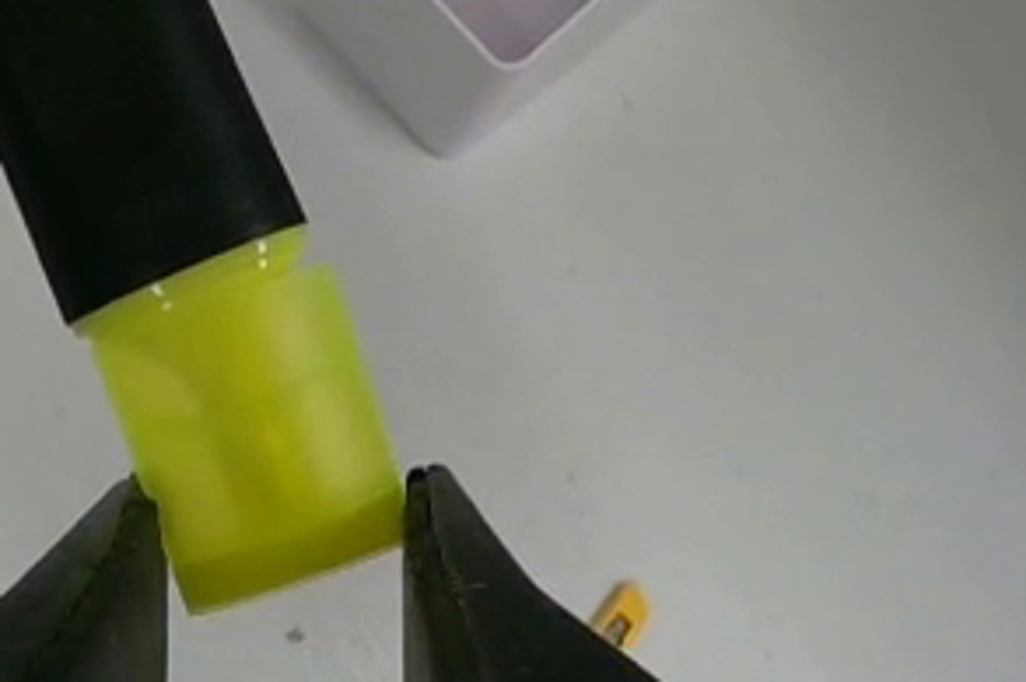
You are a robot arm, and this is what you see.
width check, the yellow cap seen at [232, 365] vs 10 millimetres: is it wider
yes
